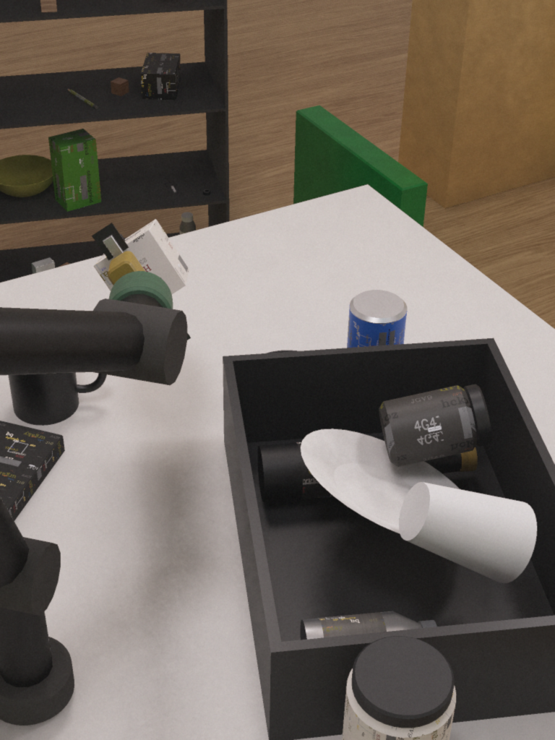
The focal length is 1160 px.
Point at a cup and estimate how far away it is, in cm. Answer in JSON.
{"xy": [470, 529], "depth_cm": 100.4}
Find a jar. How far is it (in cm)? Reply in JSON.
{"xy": [399, 692], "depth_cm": 87.5}
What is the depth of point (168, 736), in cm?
100.3
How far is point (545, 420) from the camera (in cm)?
135.3
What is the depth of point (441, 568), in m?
1.160
